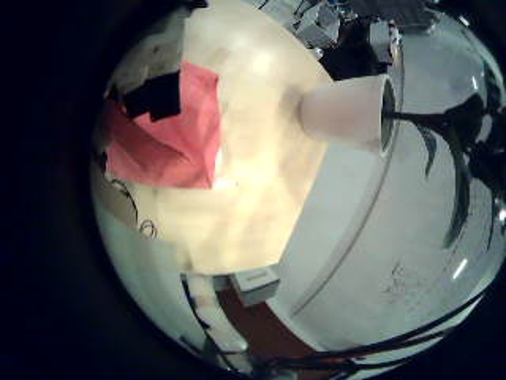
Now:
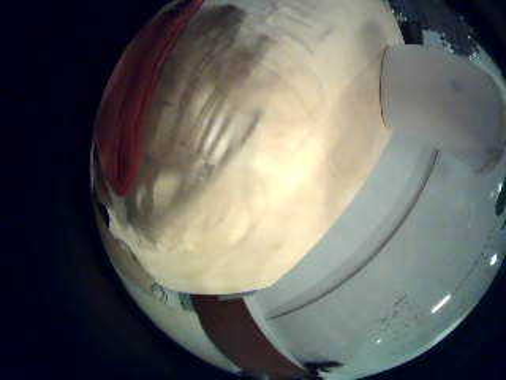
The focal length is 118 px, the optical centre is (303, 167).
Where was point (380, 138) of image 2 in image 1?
[315, 148]
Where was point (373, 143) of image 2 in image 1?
[310, 153]
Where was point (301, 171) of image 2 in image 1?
[268, 177]
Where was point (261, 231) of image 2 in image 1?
[258, 207]
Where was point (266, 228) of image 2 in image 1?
[260, 205]
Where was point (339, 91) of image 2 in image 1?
[274, 142]
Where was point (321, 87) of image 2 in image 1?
[266, 145]
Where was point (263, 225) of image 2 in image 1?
[258, 203]
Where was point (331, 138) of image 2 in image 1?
[278, 161]
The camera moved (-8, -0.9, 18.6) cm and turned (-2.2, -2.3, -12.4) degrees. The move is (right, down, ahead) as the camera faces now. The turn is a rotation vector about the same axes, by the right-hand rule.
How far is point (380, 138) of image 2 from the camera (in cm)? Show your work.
Same point in image 1: (315, 148)
Lens distortion: too large to triangulate
Depth ~ 20.2 cm
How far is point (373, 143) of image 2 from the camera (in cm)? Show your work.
Same point in image 1: (310, 153)
Lens distortion: too large to triangulate
Depth ~ 19.3 cm
